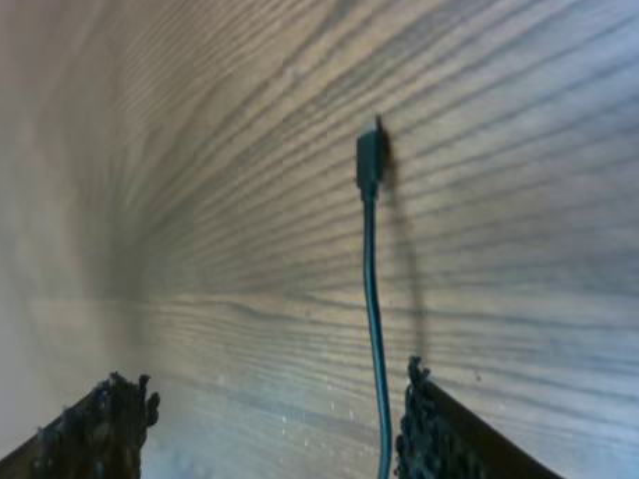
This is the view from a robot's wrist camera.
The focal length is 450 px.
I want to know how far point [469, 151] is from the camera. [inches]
6.2 in
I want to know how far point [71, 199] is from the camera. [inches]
17.4 in
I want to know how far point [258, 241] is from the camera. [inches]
9.9 in
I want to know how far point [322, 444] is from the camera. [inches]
10.4 in
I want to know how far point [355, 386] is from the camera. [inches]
9.1 in
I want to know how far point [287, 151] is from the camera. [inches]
8.5 in
